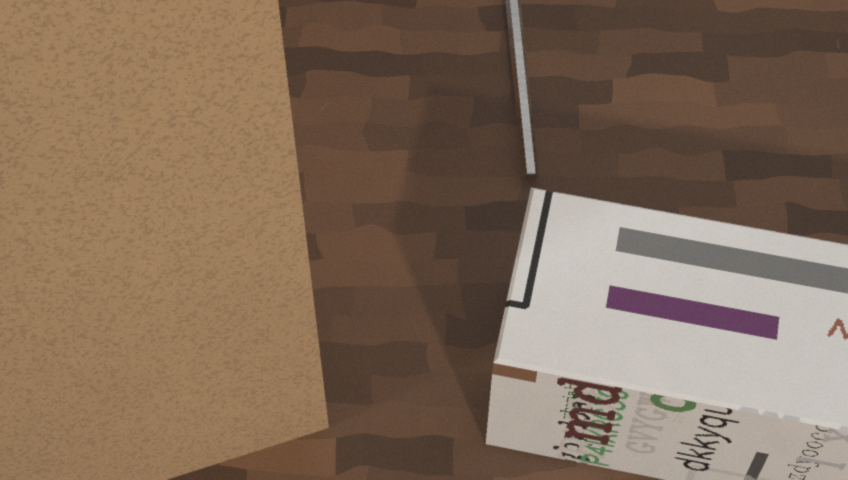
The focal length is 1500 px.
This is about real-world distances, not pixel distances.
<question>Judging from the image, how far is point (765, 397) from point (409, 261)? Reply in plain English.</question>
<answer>Measured point to point, point (765, 397) and point (409, 261) are 0.100 meters apart.</answer>
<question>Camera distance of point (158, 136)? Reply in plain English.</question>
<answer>By my estimate, point (158, 136) is 0.234 meters from the camera.</answer>
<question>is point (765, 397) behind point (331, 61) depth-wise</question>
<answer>no</answer>
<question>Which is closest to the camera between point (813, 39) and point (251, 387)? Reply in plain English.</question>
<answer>Weighing point (813, 39) against point (251, 387) for camera distance, the nearer is point (251, 387).</answer>
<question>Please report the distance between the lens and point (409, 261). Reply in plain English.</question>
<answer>The depth of point (409, 261) is 0.365 meters.</answer>
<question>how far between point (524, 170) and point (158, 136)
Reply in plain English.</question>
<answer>Straight-line distance, point (524, 170) to point (158, 136): 0.158 meters.</answer>
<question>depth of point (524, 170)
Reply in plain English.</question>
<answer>Relative to the camera, point (524, 170) sits at a depth of 0.376 meters.</answer>
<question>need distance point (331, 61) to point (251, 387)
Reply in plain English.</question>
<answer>The actual distance between point (331, 61) and point (251, 387) is close to 0.116 meters.</answer>
